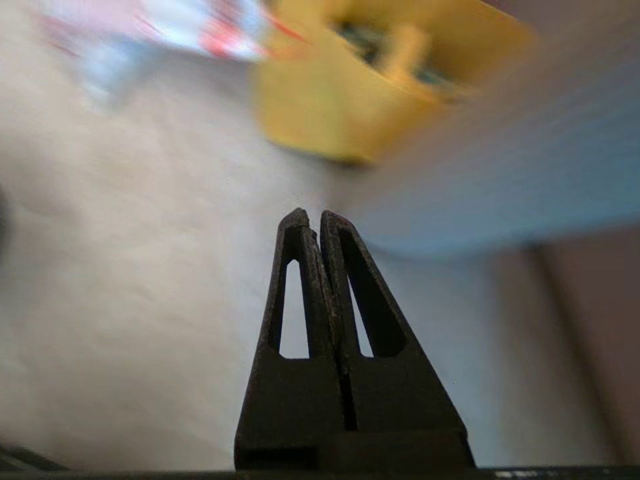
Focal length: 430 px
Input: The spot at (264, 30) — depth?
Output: 587 mm
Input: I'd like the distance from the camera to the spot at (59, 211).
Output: 641 mm
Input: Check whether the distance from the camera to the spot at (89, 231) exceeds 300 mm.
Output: yes
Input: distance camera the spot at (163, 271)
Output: 672 mm
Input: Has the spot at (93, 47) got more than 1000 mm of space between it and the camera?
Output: no
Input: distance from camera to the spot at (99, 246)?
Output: 650 mm
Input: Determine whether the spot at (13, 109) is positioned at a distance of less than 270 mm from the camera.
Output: no
